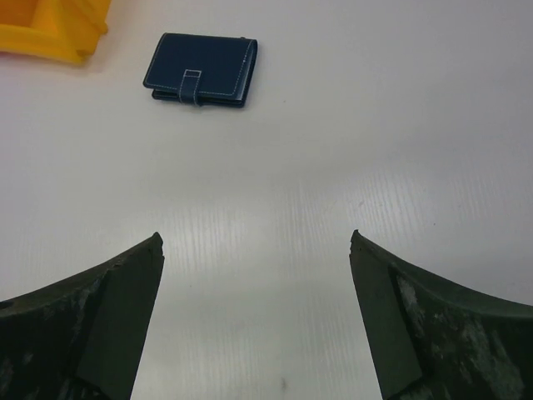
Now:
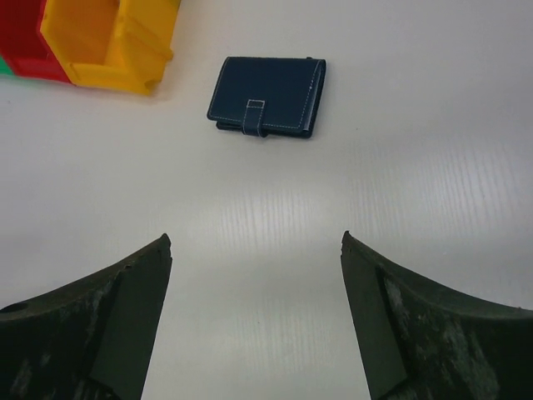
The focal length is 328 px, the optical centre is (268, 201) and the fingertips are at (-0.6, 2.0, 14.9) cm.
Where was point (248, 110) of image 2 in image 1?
[185, 79]
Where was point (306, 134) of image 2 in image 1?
[240, 103]
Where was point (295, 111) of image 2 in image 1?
[229, 81]
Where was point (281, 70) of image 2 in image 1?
[216, 46]
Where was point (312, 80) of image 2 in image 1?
[245, 55]
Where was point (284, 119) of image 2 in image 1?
[219, 87]
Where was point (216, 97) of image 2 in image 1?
[153, 66]
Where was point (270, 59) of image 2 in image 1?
[206, 37]
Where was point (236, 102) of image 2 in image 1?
[173, 71]
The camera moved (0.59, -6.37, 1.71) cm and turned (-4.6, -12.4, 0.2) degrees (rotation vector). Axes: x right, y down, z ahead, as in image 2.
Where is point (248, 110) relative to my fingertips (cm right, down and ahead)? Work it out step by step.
In image 1: (185, 79)
Lens distortion: small
Corrected for the turn = (185, 79) rotated by (4.6, 12.4, -0.2) degrees = (256, 52)
Parallax in y = 52 − 110 = -58 px
Pixels from centre = 52 − 201 = -149 px
Depth = (focal length × move down − pixels from centre × move ahead) ÷ parallax = (328 × (-6.37) − (-149) × 1.71) ÷ (-58) = (-2089.36 − (-254.79)) ÷ (-58) = -1834.57 ÷ (-58) = 31.6 cm
Right of the camera = (x − centre x) × depth ÷ focal length = (248 − 268) × 31.6 ÷ 328 = -1.9 cm
Down from the camera = (y − centre y) × depth ÷ focal length = (110 − 201) × 31.6 ÷ 328 = -8.8 cm
Offset = (right, down, depth) − fingertips = (-1.9, -8.8, 31.6) − (-0.6, 2.0, 14.9) = (-1.3, -10.8, 16.7) cm
Would the fingertips close on that exact spot? no
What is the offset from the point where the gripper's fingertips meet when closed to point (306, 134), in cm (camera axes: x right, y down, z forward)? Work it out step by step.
In image 1: (240, 103)
Lens distortion: small
Corrected for the turn = (240, 103) rotated by (4.6, 12.4, -0.2) degrees = (311, 73)
Parallax in y = 73 − 134 = -61 px
Pixels from centre = 73 − 201 = -128 px
Depth = (focal length × move down − pixels from centre × move ahead) ÷ parallax = (328 × (-6.37) − (-128) × 1.71) ÷ (-61) = (-2089.36 − (-218.88)) ÷ (-61) = -1870.48 ÷ (-61) = 30.7 cm
Right of the camera = (x − centre x) × depth ÷ focal length = (306 − 268) × 30.7 ÷ 328 = 3.6 cm
Down from the camera = (y − centre y) × depth ÷ focal length = (134 − 201) × 30.7 ÷ 328 = -6.3 cm
Offset = (right, down, depth) − fingertips = (3.6, -6.3, 30.7) − (-0.6, 2.0, 14.9) = (4.2, -8.3, 15.8) cm
Would the fingertips close on that exact spot? no
